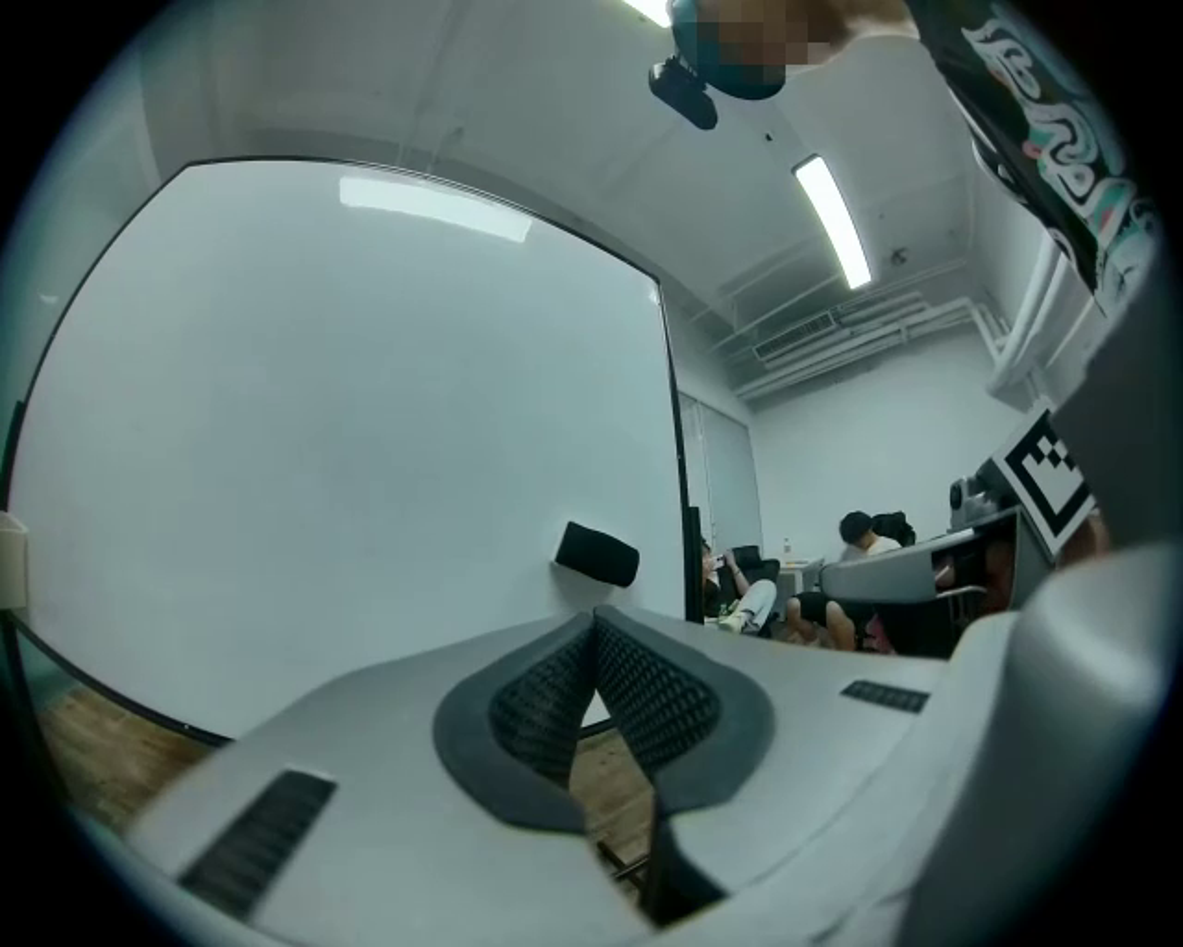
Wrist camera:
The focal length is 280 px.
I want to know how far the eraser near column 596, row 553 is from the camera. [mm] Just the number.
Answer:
316
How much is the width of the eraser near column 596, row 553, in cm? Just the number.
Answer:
5.7
